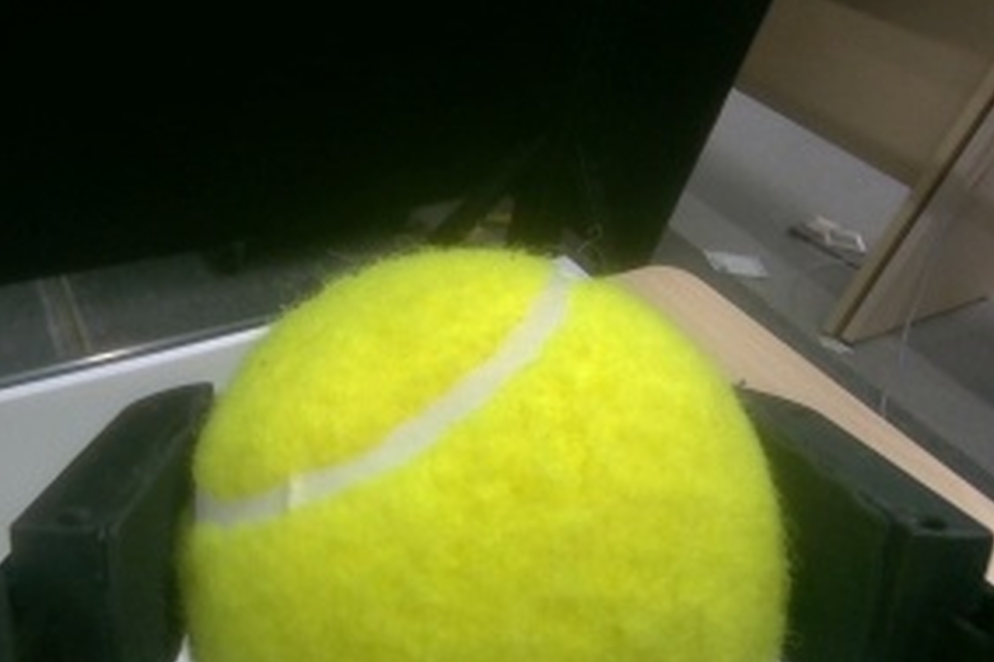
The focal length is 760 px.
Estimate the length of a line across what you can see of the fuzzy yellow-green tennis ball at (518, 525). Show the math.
True size ≈ 5.7 cm
Edge pixels: (194, 525), (778, 525)
Apparent size = 778 - 194 = 584 px
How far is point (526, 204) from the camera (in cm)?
143.5
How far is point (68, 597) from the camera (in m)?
0.06
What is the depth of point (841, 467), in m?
0.08
